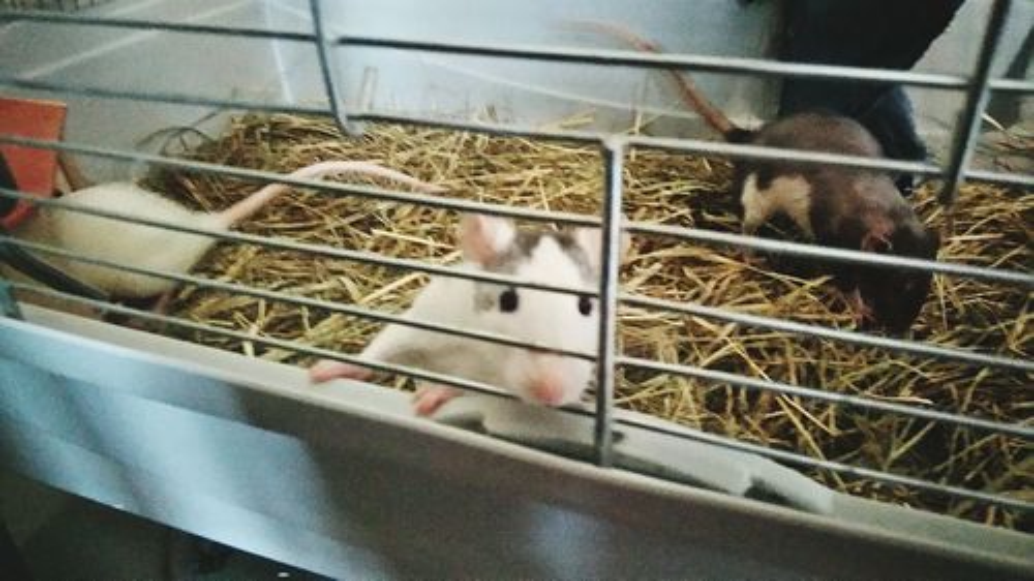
(1) Camera distance of the brown rat @ (826,199) (millimetres)? No need to be exact. Leave out the unit.
Solution: 609
(2) How far does the white rat @ (149,236) lie from the point of view of this shot (millimetres)? No need to be exact. Leave out the unit.
Solution: 571
